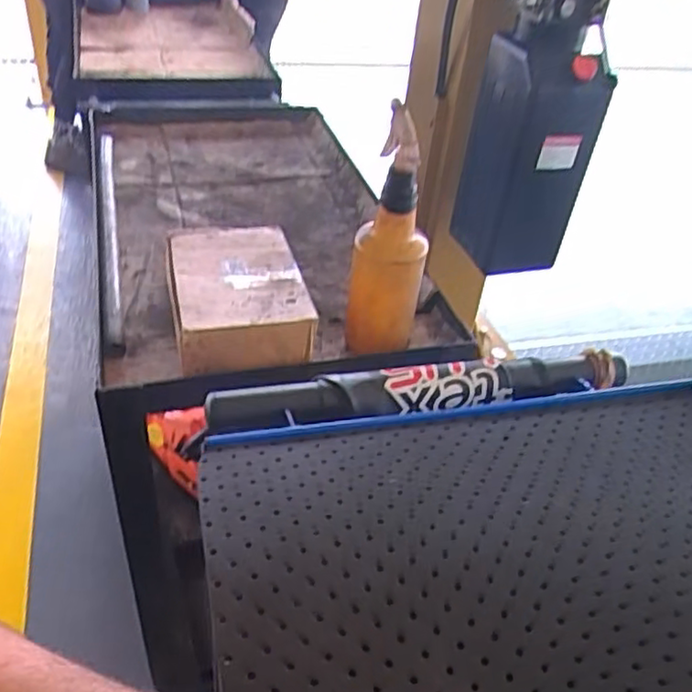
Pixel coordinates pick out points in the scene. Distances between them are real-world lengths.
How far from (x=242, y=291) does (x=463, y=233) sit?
0.74 m

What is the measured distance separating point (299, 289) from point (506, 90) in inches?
26.21

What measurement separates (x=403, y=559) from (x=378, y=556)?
0.02 metres

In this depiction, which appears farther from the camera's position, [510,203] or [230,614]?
[510,203]

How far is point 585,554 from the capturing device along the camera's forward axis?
0.45 metres

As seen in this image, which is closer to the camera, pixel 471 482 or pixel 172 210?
pixel 471 482

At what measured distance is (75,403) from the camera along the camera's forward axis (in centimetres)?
184.7

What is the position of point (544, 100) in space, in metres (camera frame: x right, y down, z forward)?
(0.343, -0.425, 1.166)

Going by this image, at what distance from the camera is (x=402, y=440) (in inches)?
21.29

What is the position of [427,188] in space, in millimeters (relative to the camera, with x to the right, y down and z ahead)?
(186, -363, 1550)

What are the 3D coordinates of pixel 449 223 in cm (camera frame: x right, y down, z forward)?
(23.2, -27.3, 150.4)

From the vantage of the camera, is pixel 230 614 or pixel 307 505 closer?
pixel 230 614

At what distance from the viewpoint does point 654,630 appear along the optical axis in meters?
0.42

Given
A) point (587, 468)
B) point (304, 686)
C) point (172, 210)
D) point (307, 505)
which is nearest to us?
point (304, 686)

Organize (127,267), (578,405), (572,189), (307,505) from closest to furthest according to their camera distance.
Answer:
(307,505), (578,405), (127,267), (572,189)

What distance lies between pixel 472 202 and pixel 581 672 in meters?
1.14

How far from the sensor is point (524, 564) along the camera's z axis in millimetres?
443

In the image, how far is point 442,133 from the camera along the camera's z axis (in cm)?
145.4

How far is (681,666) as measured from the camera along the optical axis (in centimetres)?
40.3

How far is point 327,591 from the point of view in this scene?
41.5 cm

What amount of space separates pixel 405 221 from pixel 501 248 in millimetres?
657

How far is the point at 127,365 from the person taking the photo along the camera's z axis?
32.38 inches

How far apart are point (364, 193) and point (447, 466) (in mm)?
761
